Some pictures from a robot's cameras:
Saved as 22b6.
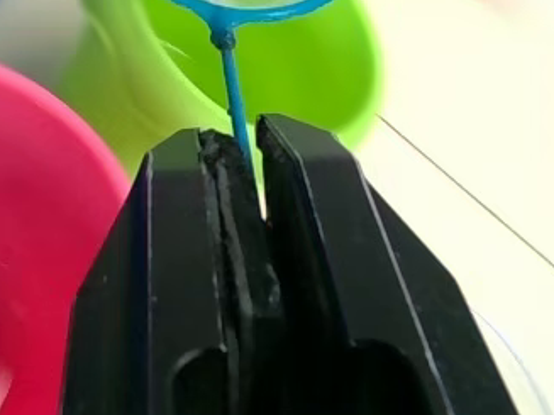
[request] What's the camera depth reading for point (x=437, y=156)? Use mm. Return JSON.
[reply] {"answer_mm": 389}
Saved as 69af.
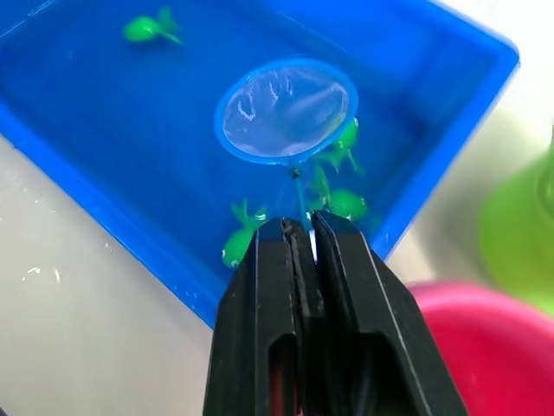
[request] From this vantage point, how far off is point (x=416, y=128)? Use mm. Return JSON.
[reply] {"answer_mm": 212}
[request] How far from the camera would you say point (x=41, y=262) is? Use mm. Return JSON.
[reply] {"answer_mm": 218}
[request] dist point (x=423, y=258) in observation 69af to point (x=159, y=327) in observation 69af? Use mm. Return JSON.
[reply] {"answer_mm": 163}
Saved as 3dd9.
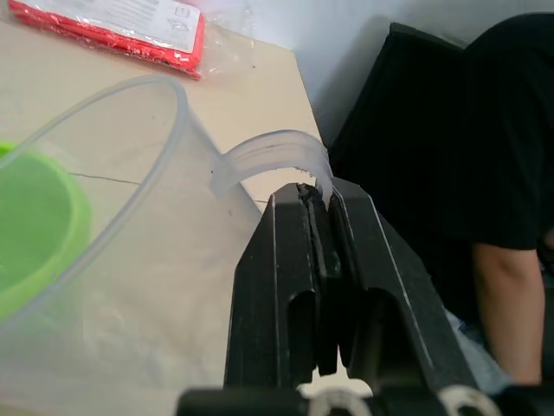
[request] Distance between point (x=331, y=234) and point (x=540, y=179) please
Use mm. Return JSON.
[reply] {"answer_mm": 555}
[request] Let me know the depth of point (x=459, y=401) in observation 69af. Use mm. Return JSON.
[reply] {"answer_mm": 53}
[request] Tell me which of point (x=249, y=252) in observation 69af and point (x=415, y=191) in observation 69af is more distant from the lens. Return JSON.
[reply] {"answer": "point (x=415, y=191) in observation 69af"}
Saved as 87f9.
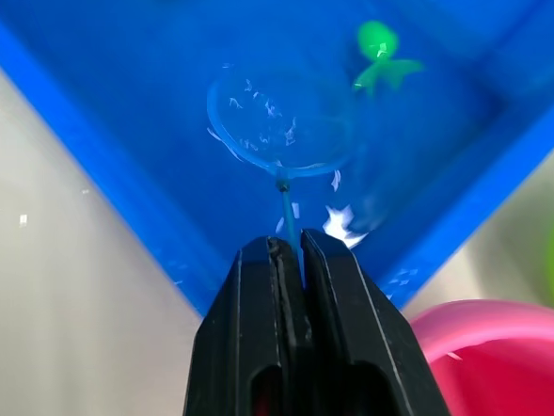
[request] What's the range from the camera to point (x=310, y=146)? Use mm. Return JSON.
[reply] {"answer_mm": 179}
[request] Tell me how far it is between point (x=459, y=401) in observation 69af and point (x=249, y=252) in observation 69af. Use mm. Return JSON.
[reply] {"answer_mm": 45}
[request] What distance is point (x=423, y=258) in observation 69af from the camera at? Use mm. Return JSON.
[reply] {"answer_mm": 202}
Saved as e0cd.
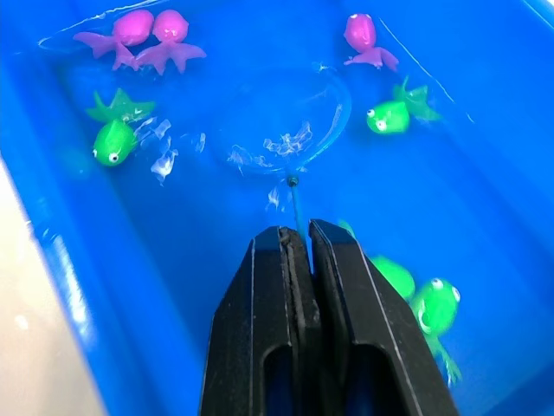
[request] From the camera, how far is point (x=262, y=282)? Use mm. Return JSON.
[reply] {"answer_mm": 67}
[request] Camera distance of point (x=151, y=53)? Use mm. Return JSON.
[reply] {"answer_mm": 180}
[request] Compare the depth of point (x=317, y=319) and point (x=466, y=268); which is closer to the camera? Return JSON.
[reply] {"answer": "point (x=317, y=319)"}
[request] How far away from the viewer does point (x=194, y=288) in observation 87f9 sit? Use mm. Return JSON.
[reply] {"answer_mm": 99}
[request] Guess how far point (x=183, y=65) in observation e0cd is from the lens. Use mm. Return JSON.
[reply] {"answer_mm": 181}
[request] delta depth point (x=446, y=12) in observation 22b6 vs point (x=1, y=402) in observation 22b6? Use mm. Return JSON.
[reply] {"answer_mm": 259}
